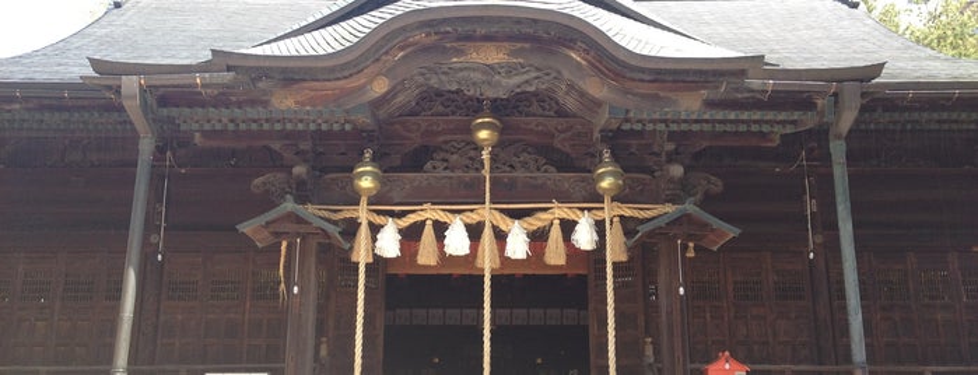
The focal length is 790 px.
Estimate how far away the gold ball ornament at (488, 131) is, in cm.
730.9
